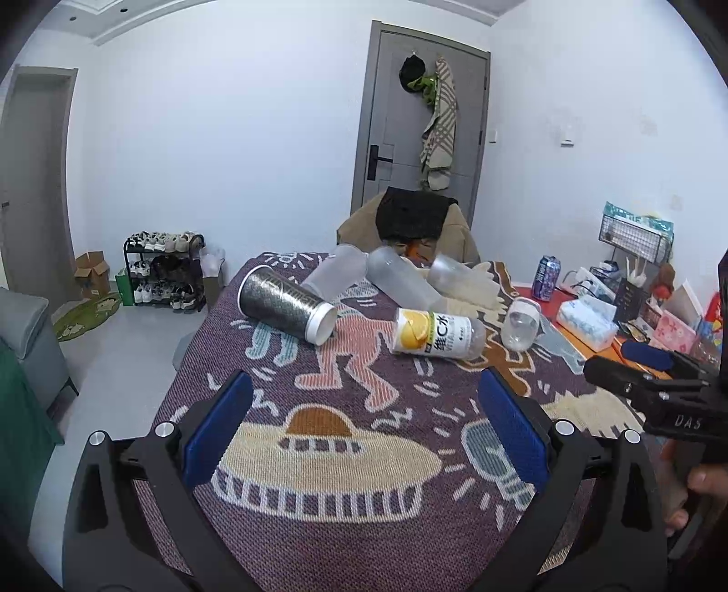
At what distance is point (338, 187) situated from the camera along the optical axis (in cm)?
175.5

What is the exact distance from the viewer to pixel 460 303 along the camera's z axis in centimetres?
56.5

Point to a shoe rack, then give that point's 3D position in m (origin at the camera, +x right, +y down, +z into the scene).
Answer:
(162, 269), at (-1.411, -0.158, 1.586)

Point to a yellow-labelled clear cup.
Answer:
(435, 338)

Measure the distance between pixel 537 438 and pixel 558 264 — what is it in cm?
71.9

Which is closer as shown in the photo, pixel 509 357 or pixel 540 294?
pixel 509 357

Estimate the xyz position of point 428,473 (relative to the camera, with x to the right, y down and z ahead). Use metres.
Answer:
(0.062, 0.175, 0.223)

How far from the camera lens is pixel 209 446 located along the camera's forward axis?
0.069m

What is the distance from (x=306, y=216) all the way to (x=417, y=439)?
5.697ft

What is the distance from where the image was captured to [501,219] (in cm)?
157.8

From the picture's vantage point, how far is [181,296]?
1659 mm

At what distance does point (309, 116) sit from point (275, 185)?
1.682 ft

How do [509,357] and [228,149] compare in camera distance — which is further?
[228,149]

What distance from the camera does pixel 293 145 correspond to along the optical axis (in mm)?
1585

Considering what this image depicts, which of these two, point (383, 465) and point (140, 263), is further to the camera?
point (140, 263)

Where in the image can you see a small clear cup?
(521,324)

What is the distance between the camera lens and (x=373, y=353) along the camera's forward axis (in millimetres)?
394

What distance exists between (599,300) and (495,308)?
25.2cm

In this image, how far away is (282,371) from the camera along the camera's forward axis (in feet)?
1.106

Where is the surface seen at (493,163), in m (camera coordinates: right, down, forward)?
(0.884, -0.873, 1.608)
